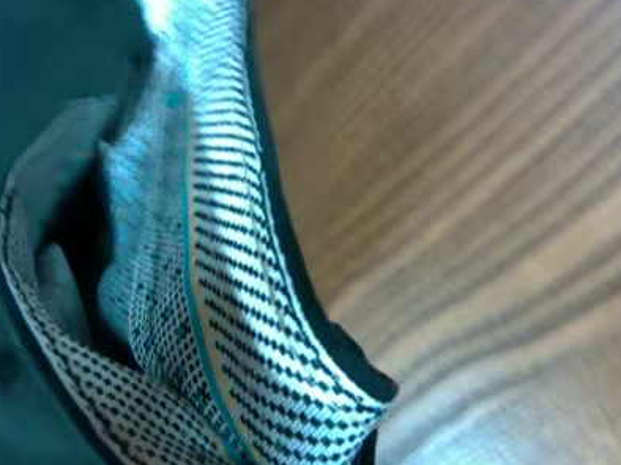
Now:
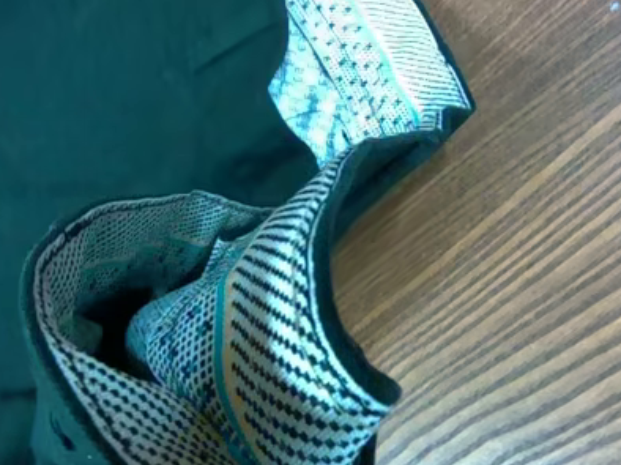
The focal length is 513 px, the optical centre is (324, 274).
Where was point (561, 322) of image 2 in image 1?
[411, 153]
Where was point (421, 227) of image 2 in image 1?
[271, 67]
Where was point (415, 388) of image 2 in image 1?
hidden
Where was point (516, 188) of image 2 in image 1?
[359, 14]
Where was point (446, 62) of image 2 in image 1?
out of view
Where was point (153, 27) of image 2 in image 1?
out of view
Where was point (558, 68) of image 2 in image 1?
out of view
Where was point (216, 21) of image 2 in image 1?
out of view
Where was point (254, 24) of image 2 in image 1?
out of view
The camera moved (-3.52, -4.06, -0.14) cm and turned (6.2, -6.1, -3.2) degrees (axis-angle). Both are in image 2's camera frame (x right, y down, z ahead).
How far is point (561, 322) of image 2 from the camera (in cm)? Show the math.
Same point in image 1: (411, 153)
Lens distortion: small
With the camera's turn undone = (411, 153) rotated by (-6.2, 6.1, 3.2) degrees = (471, 215)
Parallax in y = 215 - 322 = -107 px
Pixels from centre = 215 - 274 = -59 px
Depth = (focal length · move down - pixels from centre · move ahead) / parallax = (513 · (-4.06) - (-59) · (-0.14)) / (-107) = (-2082.78 - 8.26) / (-107) = -2091.04 / (-107) = 19.5 cm
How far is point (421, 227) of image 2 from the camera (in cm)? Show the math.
Same point in image 1: (271, 67)
Lens distortion: small
With the camera's turn undone = (271, 67) rotated by (-6.2, 6.1, 3.2) degrees = (336, 129)
Parallax in y = 129 - 227 = -98 px
Pixels from centre = 129 - 274 = -145 px
Depth = (focal length · move down - pixels from centre · move ahead) / parallax = (513 · (-4.06) - (-145) · (-0.14)) / (-98) = (-2082.78 - 20.3) / (-98) = -2103.08 / (-98) = 21.5 cm
